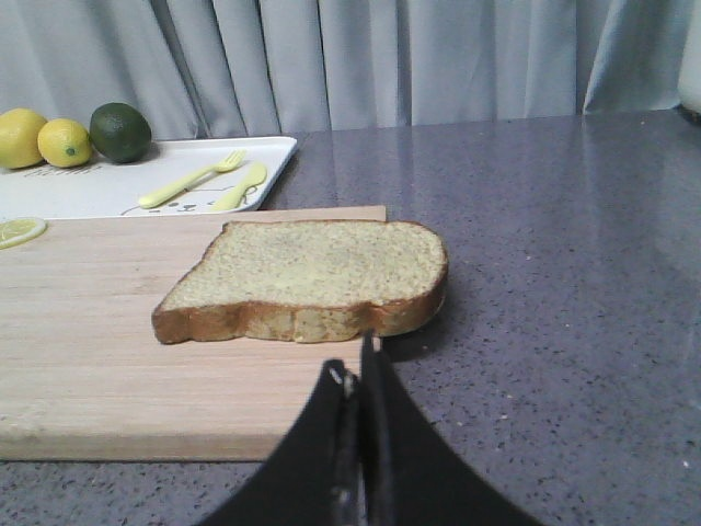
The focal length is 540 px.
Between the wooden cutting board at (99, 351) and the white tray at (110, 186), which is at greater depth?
The white tray.
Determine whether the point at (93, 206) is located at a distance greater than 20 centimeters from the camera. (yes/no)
Yes.
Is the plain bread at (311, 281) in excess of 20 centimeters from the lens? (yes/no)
Yes.
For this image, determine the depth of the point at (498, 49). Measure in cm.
70.1 centimeters.
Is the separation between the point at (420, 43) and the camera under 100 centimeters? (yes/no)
Yes.
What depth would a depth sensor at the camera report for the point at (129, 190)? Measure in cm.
54.9 centimeters.
